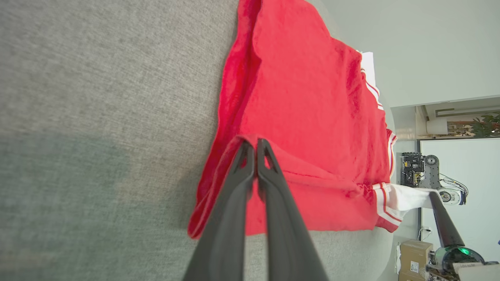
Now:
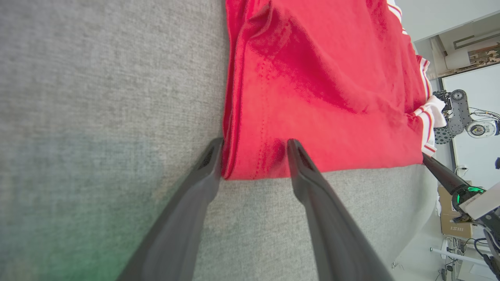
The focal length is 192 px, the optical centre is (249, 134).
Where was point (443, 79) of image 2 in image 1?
[422, 141]
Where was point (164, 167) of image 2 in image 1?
[140, 223]
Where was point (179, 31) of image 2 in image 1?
[179, 114]
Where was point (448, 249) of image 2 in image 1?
out of view
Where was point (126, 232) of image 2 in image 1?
[98, 272]
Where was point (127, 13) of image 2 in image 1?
[141, 100]
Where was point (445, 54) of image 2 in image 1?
[427, 119]
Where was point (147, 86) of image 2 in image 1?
[142, 158]
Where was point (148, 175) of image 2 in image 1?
[126, 228]
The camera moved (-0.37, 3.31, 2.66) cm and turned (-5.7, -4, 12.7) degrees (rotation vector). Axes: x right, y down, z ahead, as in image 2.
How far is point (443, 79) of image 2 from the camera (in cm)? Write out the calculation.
Same point in image 1: (422, 141)
Lens distortion: too large to triangulate
Depth by eye ≈ 282.4 cm
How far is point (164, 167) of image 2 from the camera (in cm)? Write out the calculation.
Same point in image 1: (140, 223)
Lens distortion: small
Without the rotation = (140, 223) rotated by (5.7, 4, -12.7) degrees = (179, 217)
Parallax in y = 217 - 167 = 50 px
Pixels from centre = 217 - 134 = 83 px
Depth = (focal length · move down - pixels from centre · move ahead) / parallax = (192 · 3.31 - 83 · 2.66) / 50 = (635.52 - 220.78) / 50 = 414.74 / 50 = 8.3 cm
